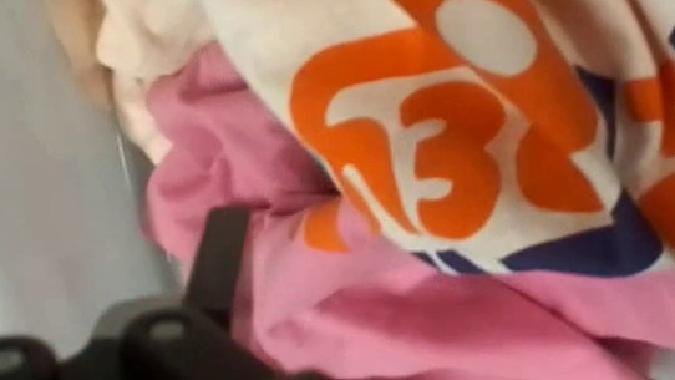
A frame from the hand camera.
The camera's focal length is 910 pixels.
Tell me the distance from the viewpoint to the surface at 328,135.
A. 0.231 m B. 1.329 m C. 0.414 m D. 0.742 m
A
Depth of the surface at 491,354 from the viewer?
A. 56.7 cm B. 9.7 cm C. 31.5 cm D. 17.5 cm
C
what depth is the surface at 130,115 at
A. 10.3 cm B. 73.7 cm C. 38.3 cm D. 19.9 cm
C
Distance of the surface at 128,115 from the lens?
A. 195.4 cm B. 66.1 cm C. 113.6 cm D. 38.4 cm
D
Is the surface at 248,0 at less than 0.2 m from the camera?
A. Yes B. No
B
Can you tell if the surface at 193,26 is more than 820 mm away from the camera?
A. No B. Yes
A
